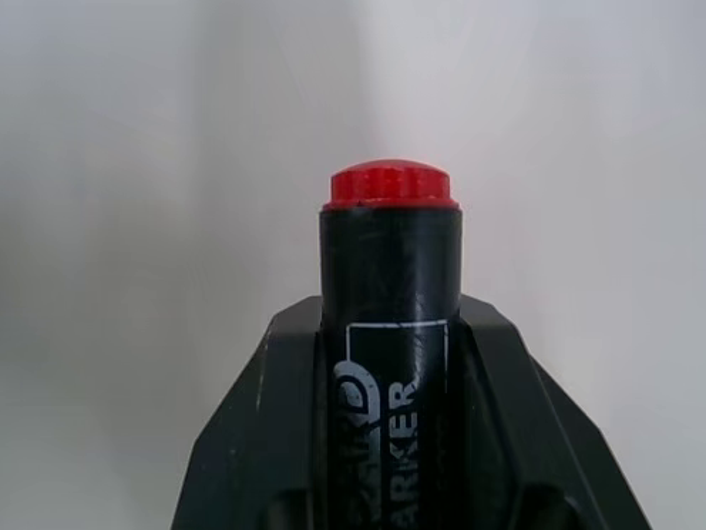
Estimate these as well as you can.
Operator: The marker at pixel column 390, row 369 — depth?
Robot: 7.0cm, roughly.
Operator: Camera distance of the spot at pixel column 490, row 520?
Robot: Roughly 6.2cm.
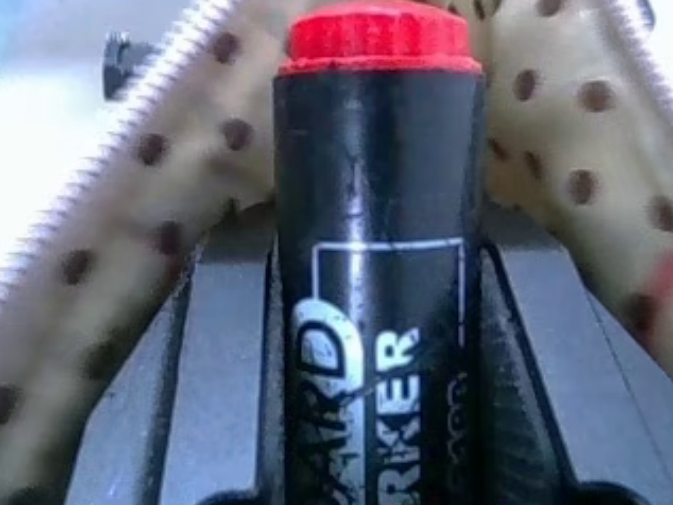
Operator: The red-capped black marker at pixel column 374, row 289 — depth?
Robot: 7.3cm, roughly.
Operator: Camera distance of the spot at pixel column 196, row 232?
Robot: Roughly 8.8cm.
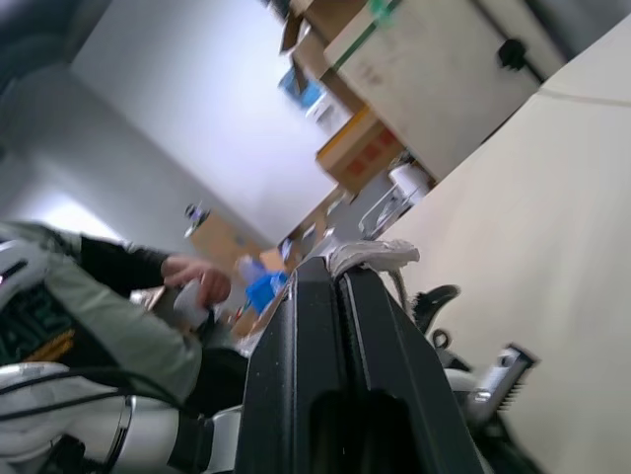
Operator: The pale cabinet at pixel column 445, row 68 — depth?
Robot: 93.5cm, roughly.
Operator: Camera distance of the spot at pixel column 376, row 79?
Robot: Roughly 97.3cm.
